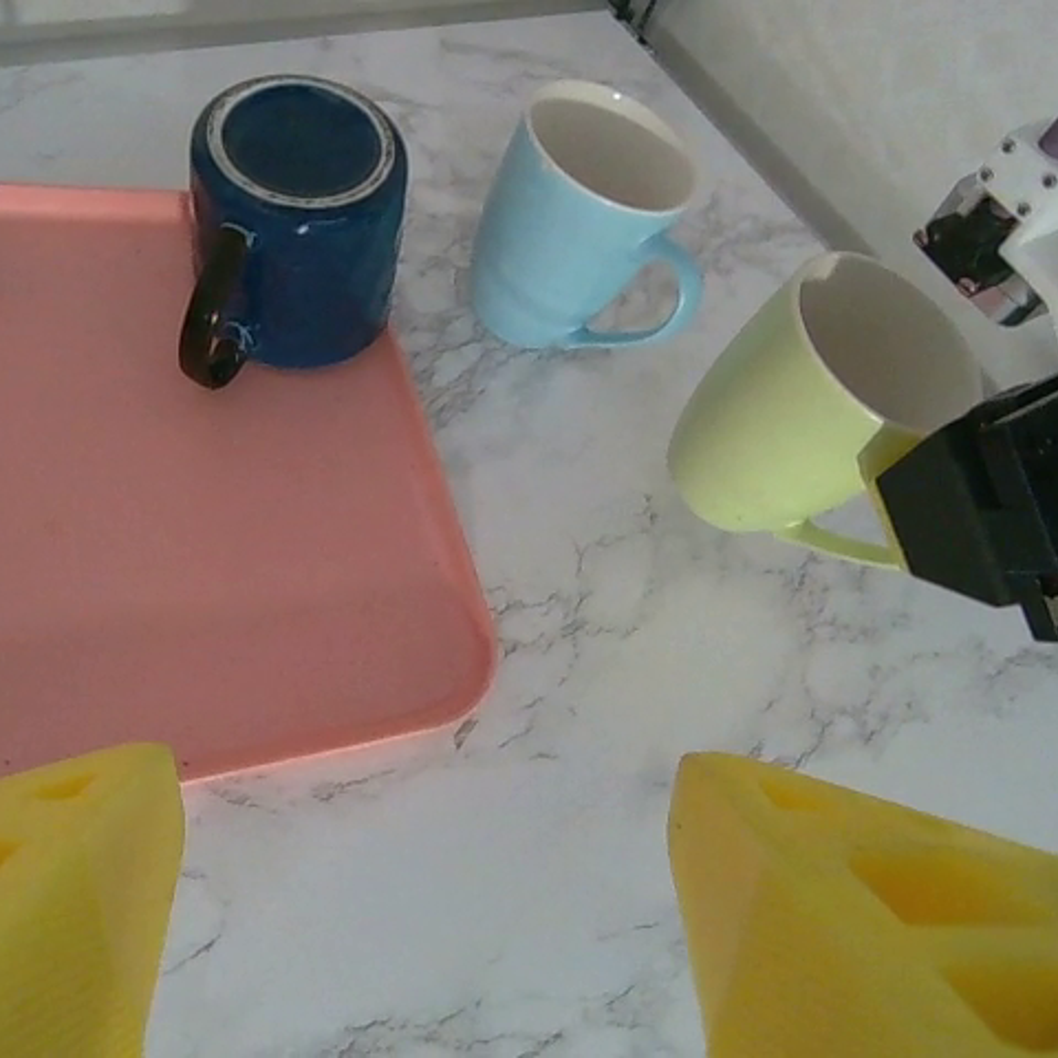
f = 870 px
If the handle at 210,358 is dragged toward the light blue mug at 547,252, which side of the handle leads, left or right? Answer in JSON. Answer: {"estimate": "right"}
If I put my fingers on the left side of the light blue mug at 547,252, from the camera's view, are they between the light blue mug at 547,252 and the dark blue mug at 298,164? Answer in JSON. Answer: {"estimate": "yes"}
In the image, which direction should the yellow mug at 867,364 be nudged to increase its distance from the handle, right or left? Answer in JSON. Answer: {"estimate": "right"}
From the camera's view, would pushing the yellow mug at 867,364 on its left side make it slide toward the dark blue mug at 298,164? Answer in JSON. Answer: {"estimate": "no"}
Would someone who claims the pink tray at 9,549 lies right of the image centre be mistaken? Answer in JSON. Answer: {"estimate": "yes"}
